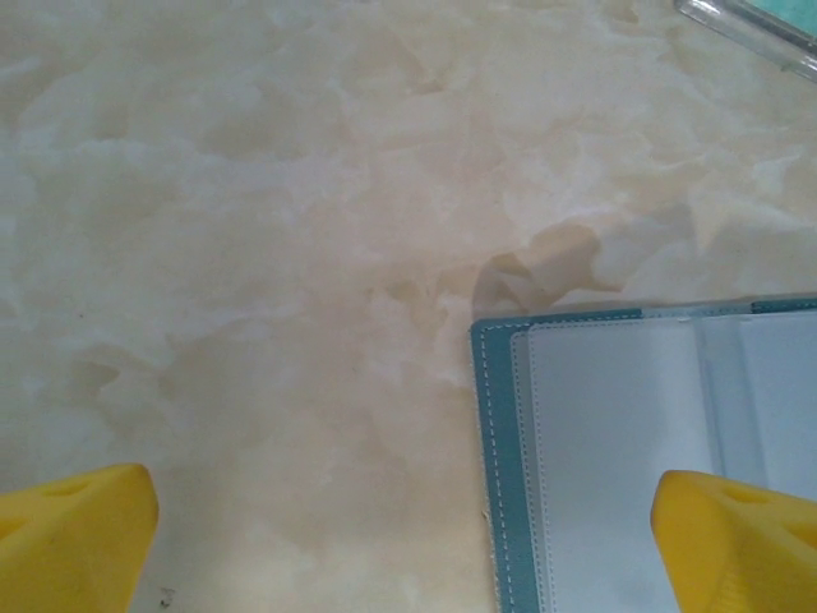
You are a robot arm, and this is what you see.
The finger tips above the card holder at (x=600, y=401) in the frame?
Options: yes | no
no
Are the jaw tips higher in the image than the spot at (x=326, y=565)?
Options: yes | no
yes
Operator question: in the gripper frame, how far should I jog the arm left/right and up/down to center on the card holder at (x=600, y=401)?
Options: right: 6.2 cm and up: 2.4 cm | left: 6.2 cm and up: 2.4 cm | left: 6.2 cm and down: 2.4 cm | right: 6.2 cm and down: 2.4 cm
right: 6.2 cm and down: 2.4 cm
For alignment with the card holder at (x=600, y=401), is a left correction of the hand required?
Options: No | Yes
No
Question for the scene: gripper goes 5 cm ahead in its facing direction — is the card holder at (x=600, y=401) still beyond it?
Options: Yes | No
Yes
